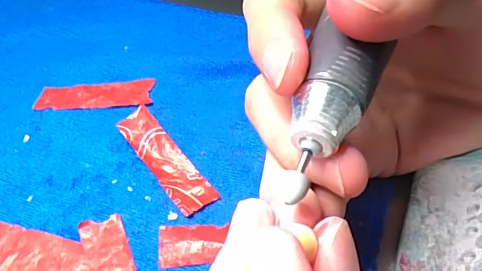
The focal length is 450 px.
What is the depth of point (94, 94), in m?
0.221
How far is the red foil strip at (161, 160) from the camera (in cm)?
19.2
